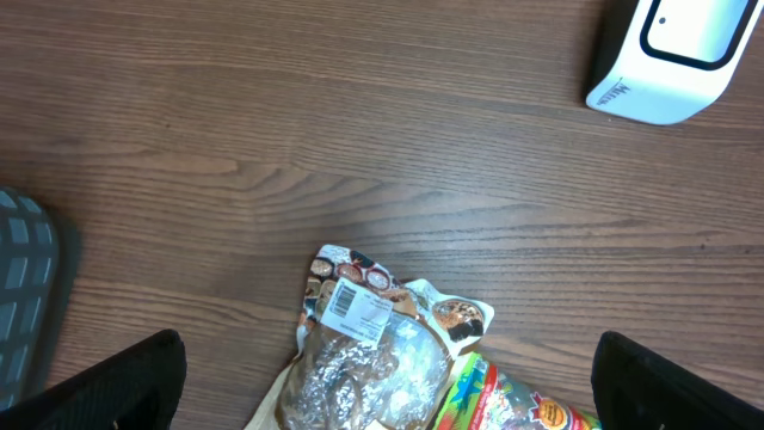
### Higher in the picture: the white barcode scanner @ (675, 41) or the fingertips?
the white barcode scanner @ (675, 41)

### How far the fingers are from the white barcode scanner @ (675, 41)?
346 mm

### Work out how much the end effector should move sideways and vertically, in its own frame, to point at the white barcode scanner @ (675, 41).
right 225 mm / up 64 mm

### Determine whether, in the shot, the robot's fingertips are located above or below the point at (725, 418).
above

